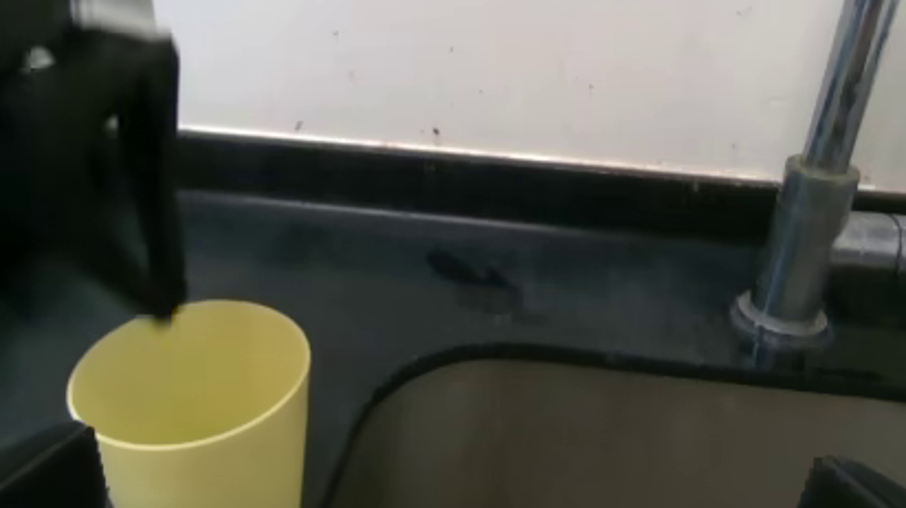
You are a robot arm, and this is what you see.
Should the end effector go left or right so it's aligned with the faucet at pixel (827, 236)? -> Right.
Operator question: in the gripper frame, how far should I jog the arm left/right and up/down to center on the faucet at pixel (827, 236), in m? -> 0.192 m right; 0.107 m down.
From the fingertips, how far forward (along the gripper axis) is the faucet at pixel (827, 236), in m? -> About 0.261 m.
